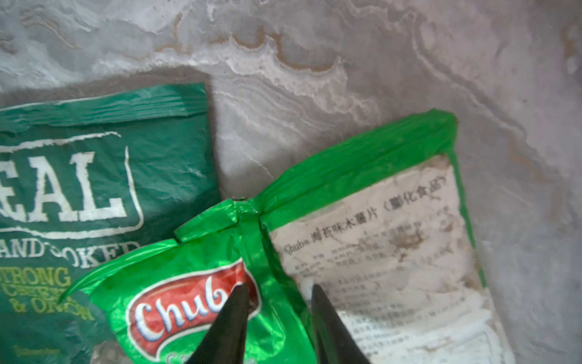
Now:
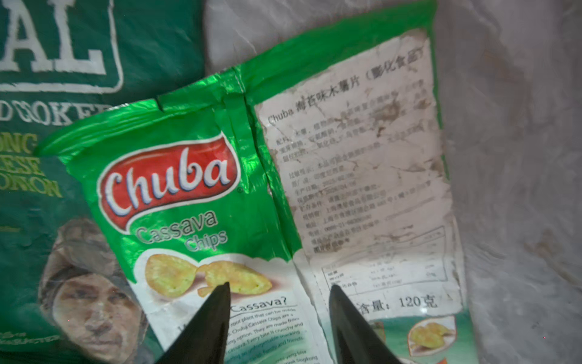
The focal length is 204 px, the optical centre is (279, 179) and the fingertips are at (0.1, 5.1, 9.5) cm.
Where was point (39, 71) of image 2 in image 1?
[65, 221]
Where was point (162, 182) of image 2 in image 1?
[192, 306]
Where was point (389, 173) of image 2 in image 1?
[416, 295]
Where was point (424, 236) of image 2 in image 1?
[464, 345]
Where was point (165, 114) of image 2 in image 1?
[184, 242]
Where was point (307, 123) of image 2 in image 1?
[325, 250]
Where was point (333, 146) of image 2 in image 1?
[352, 266]
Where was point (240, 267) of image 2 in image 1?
out of view
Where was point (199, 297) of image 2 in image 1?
out of view
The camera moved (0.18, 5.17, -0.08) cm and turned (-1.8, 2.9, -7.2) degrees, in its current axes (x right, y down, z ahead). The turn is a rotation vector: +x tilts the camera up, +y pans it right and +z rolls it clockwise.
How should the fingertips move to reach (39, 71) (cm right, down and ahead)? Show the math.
Same point in image 1: (65, 221)
Lens distortion: small, but non-square pixels can throw off triangulation
Estimated depth: about 9.9 cm
Right of the camera: about -11.7 cm
Down from the camera: about -4.9 cm
Offset = (right, down, depth) - fingertips = (-11.7, -4.9, 9.9) - (0.1, 5.1, 9.5) = (-11.8, -10.0, 0.4) cm
Would the fingertips close on that exact spot? no
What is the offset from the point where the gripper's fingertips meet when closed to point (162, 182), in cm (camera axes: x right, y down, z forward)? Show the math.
Same point in image 1: (192, 306)
Lens distortion: small
With the camera's turn undone = (192, 306) rotated by (1.8, -2.9, 7.2) degrees = (166, 288)
Disparity in y = 288 - 182 = 106 px
Pixels from centre = 288 - 179 = 109 px
Depth = (focal length * move down - pixels from centre * move ahead) / disparity = (204 * 5.17 - 109 * (-0.08)) / 106 = (1054.68 - (-8.72)) / 106 = 1063.4 / 106 = 10.0 cm
Right of the camera = (x - centre x) * depth / focal length = (162 - 279) * 10.0 / 204 = -5.7 cm
Down from the camera = (y - centre y) * depth / focal length = (182 - 179) * 10.0 / 204 = 0.1 cm
Offset = (right, down, depth) - fingertips = (-5.7, 0.1, 10.0) - (0.1, 5.1, 9.5) = (-5.8, -5.0, 0.5) cm
Would the fingertips close on that exact spot? no
